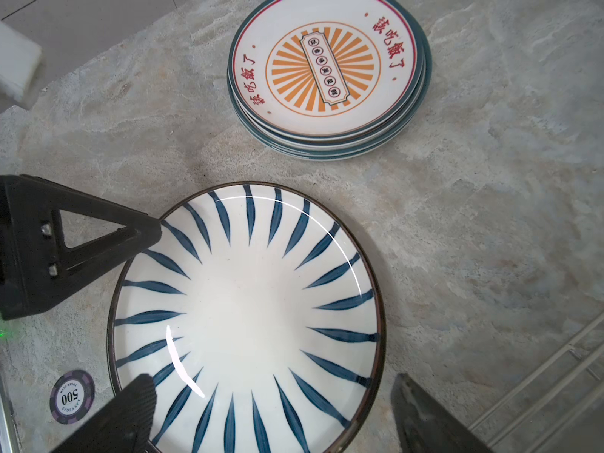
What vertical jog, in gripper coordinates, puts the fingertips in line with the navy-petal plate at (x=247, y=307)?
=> down by 5.5 centimetres
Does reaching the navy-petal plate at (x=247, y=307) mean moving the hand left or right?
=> left
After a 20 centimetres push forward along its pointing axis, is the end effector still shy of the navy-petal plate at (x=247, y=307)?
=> no
